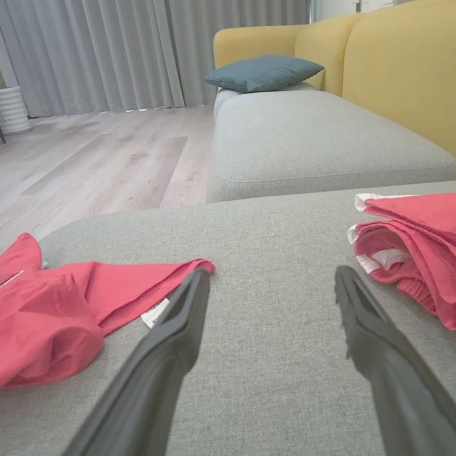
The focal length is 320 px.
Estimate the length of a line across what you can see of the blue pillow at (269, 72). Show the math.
Physical span ≈ 64.7 cm
Edge pixels: (205, 78), (322, 68)
Apparent span = sqrt((322 - 205)^2 + (78 - 68)^2) = 117 px
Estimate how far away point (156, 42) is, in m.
3.13
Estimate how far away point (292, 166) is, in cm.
65.9
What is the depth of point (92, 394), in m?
0.21
